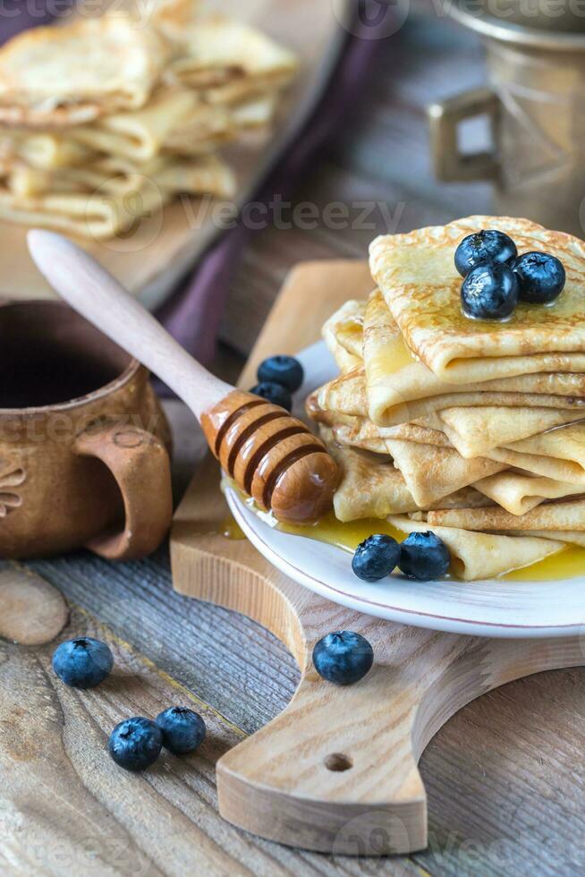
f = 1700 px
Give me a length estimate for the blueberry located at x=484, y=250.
approximately 0.016 m

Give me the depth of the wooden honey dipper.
approximately 0.490 m

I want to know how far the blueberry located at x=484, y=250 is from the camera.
approximately 0.451 m

